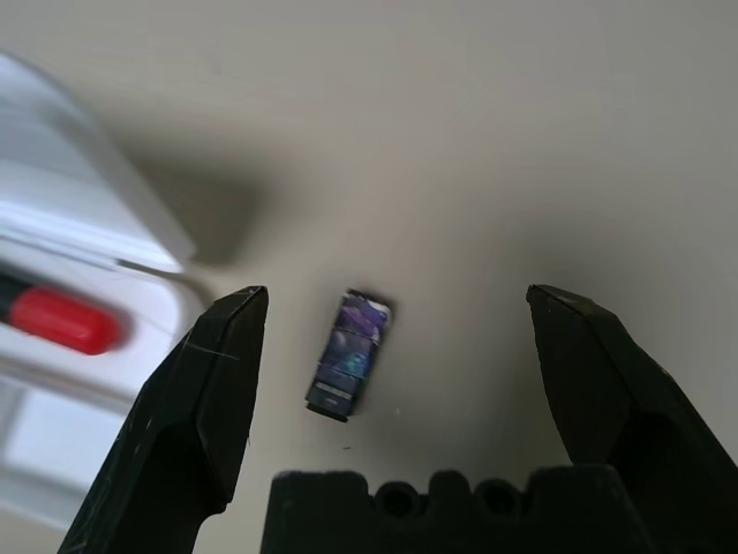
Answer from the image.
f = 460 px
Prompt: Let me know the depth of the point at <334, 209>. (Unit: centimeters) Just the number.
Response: 17.9

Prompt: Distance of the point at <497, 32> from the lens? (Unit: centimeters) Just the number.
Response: 18.4

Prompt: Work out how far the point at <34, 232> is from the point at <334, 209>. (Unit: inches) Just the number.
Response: 4.5

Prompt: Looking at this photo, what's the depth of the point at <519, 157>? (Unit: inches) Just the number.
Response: 6.9

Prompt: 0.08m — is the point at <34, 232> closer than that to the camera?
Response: Nope

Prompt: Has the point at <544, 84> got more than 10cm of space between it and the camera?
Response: Yep

